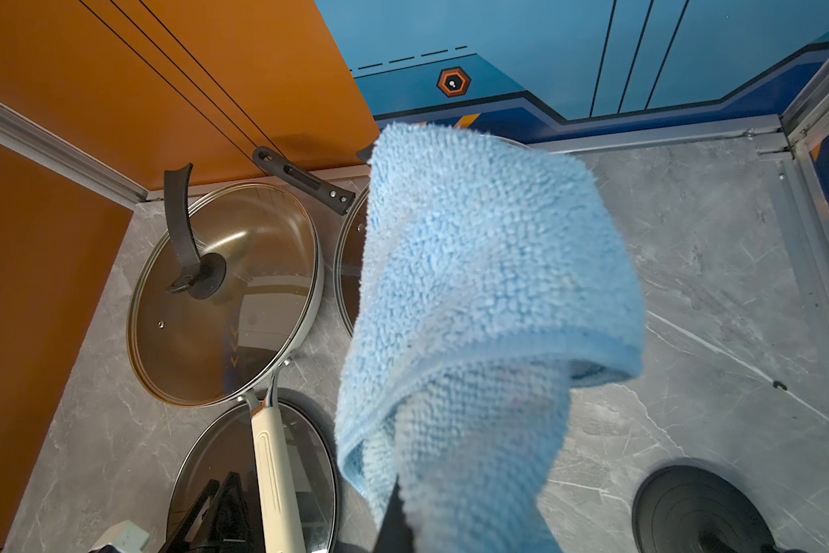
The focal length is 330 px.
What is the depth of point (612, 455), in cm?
36.9
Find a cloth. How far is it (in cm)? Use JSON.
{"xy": [501, 311], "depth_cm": 7.0}
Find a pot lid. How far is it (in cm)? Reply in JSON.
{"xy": [204, 346], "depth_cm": 49.8}
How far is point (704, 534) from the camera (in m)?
0.313
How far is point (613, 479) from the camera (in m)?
0.361
